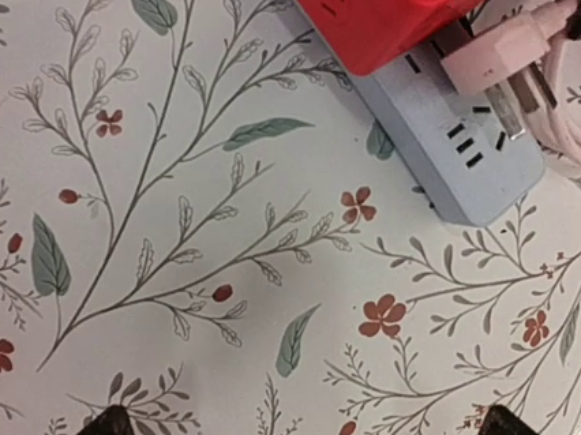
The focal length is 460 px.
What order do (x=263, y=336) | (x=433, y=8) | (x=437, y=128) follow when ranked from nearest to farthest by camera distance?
(x=433, y=8), (x=437, y=128), (x=263, y=336)

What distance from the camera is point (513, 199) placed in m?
0.160

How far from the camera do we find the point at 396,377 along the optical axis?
183mm

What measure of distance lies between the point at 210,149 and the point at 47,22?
9.2 centimetres

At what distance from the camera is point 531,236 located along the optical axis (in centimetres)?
19.0

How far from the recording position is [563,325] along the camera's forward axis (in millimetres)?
193

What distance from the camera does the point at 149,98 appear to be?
17.2 centimetres

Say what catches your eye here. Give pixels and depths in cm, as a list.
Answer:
- plug (494, 49): 12.8 cm
- strip (446, 135): 15.7 cm

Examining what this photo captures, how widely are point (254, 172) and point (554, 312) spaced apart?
5.99 inches

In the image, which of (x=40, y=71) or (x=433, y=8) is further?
(x=40, y=71)

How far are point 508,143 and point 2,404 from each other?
0.233 m

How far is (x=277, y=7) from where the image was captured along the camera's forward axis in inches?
6.99

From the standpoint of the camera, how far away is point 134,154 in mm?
172

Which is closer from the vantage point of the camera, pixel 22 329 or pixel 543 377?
pixel 22 329

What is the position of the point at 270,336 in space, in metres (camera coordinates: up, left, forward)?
(-0.046, 0.008, 0.177)

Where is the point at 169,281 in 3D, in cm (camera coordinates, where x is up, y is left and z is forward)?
(-2.5, 4.6, 17.3)

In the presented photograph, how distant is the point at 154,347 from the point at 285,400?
2.21 inches

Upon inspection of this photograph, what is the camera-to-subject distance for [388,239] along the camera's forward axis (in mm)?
182
